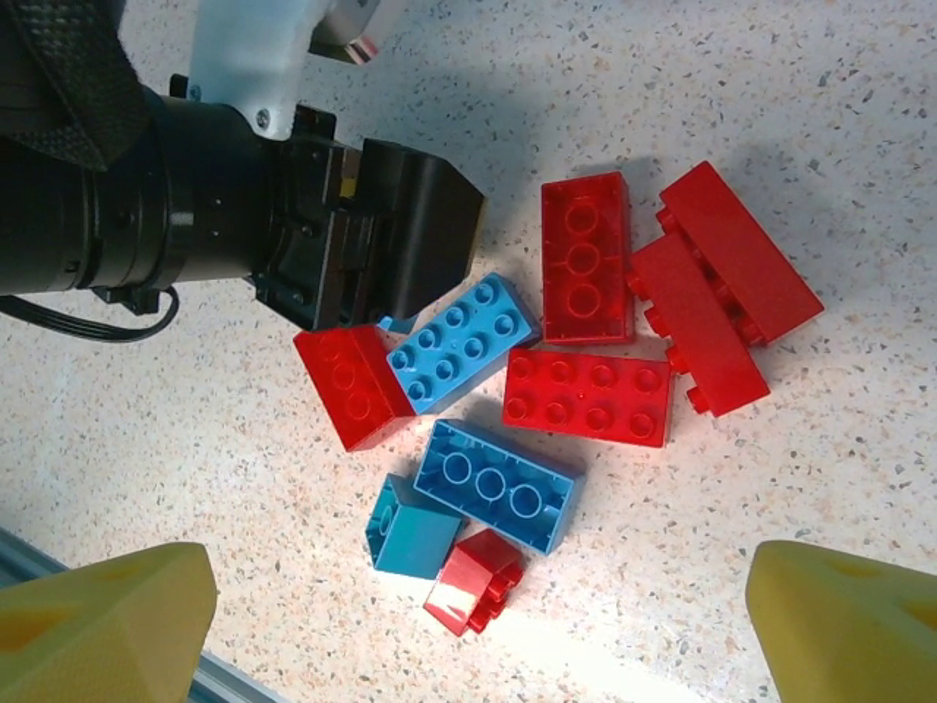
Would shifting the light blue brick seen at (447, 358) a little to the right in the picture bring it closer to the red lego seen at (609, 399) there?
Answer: yes
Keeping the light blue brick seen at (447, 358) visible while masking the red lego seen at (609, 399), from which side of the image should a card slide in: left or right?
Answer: right
